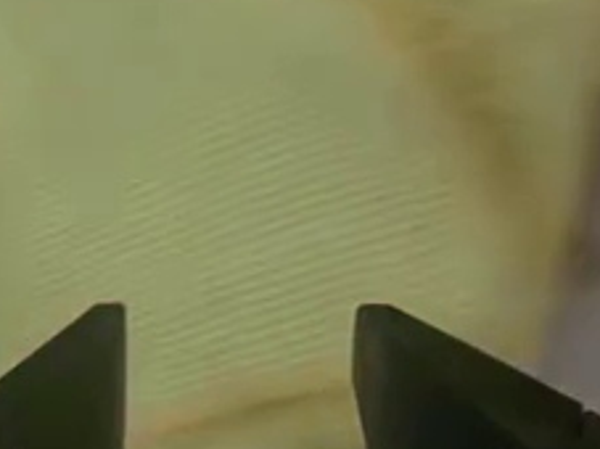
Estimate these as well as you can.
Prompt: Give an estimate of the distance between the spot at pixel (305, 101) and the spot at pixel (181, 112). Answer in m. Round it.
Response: Roughly 0.02 meters in a straight line.

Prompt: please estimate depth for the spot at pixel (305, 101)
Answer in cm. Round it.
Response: Around 13 centimeters.

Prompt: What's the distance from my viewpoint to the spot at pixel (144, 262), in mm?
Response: It's about 149 millimeters away.

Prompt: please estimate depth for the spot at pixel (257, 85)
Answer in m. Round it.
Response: Looks like 0.13 meters.

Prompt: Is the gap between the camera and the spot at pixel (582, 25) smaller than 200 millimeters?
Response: Yes

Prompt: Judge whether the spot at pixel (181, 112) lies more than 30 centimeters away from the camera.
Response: No

